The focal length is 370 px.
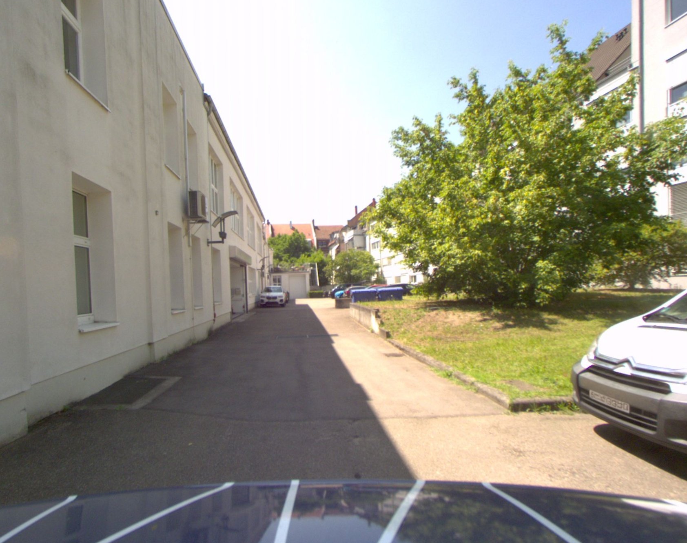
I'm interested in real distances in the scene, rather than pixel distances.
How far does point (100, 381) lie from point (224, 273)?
437 inches

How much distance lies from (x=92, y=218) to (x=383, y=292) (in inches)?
559

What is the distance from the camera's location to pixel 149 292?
720 centimetres

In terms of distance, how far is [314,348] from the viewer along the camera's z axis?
34.8 ft

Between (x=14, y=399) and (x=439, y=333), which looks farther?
(x=439, y=333)

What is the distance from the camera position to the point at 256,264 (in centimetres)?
2967

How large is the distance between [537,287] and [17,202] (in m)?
11.4

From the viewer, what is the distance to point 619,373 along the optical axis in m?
3.69

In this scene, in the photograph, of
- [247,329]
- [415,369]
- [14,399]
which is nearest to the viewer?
[14,399]

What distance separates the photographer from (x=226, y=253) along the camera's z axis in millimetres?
16922

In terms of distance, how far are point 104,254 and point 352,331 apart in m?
9.79

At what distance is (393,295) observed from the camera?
1857cm

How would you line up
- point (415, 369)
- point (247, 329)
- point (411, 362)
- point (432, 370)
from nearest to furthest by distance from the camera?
1. point (432, 370)
2. point (415, 369)
3. point (411, 362)
4. point (247, 329)

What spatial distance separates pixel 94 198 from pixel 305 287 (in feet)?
160

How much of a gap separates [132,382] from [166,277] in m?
2.93

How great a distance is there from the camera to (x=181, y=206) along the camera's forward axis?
10.1 metres

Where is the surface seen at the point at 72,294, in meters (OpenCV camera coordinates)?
(-3.80, 0.32, 4.73)

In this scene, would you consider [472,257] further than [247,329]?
No

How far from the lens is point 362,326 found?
14698mm

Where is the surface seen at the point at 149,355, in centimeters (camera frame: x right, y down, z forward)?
(-406, 176, 718)

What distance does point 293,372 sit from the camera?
7607 millimetres

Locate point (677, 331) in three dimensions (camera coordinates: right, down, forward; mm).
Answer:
(3417, 641, 4326)

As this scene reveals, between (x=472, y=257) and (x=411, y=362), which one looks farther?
(x=472, y=257)
